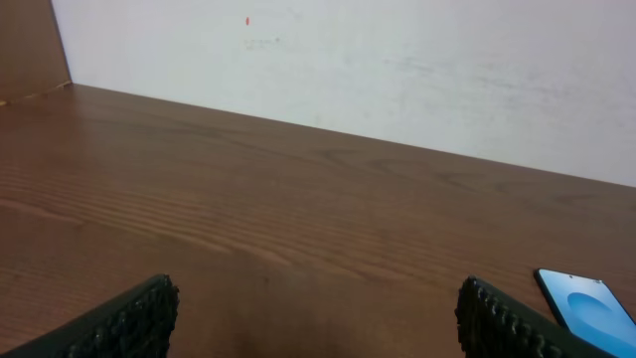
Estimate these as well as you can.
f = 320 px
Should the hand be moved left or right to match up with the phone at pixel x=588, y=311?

Right

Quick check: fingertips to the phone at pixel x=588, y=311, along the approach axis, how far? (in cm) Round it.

Roughly 15 cm

